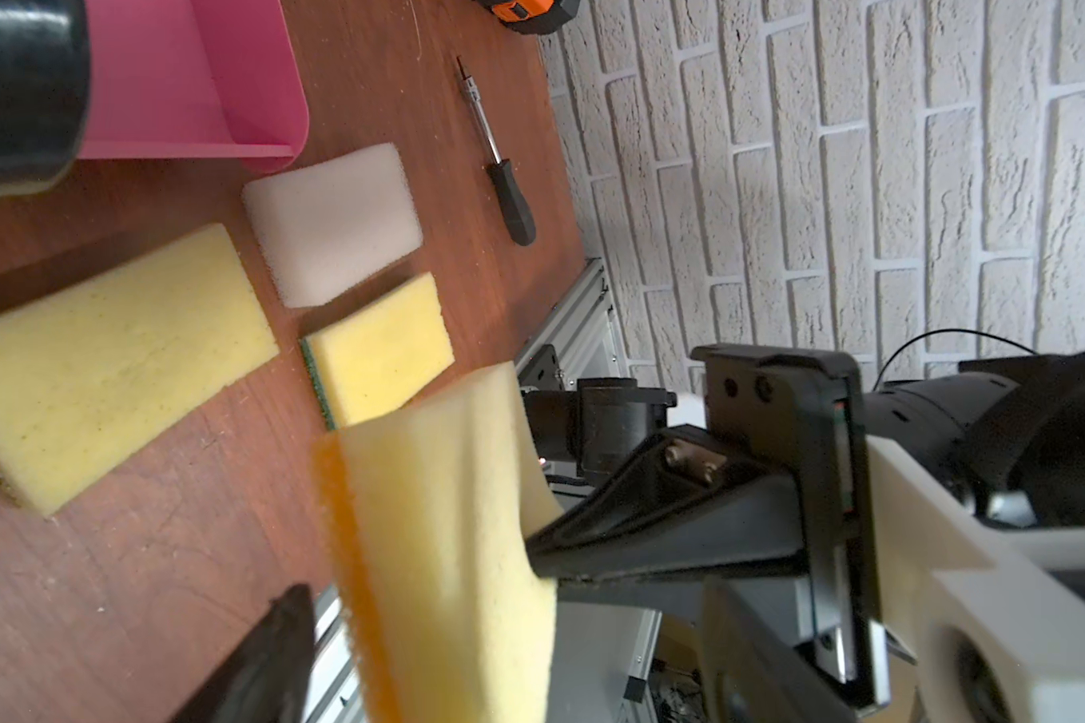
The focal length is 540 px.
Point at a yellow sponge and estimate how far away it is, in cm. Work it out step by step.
Pixel: (68, 378)
Opposite edges: (71, 286), (141, 446)
Size in pixels = sqrt((141 - 71)^2 + (446 - 286)^2) = 175 px
True size: about 6.8 cm
Distance from the camera = focal length * true size / size in pixels = 540 * 6.8 / 175 = 21.0 cm
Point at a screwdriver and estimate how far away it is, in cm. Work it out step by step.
Pixel: (515, 208)
Opposite edges: (465, 69), (527, 244)
Size in pixels = sqrt((527 - 465)^2 + (244 - 69)^2) = 186 px
True size: about 16.7 cm
Distance from the camera = focal length * true size / size in pixels = 540 * 16.7 / 186 = 48.5 cm
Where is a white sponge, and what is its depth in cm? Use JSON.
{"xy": [334, 214], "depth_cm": 32.1}
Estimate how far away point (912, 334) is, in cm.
62.4
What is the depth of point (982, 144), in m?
0.531
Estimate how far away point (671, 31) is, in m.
0.624
